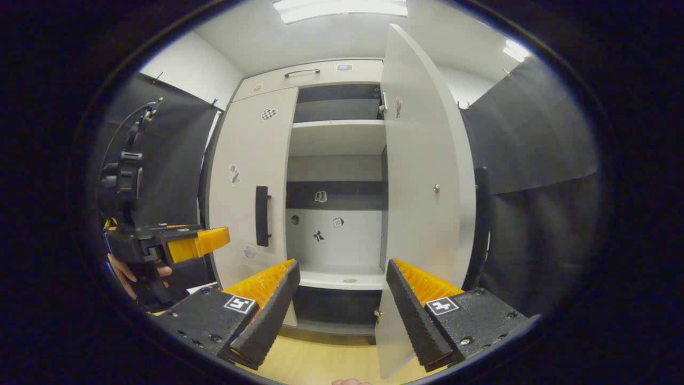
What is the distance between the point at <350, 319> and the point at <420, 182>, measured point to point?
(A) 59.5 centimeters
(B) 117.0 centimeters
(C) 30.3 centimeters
(A)
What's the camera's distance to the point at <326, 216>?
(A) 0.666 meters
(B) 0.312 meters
(A)
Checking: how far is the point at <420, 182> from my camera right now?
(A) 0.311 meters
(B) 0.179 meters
(B)
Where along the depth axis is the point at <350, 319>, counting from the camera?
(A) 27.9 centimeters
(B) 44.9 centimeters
(B)
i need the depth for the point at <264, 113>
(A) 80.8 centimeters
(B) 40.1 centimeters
(B)
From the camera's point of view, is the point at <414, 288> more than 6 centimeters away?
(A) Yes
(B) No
(A)
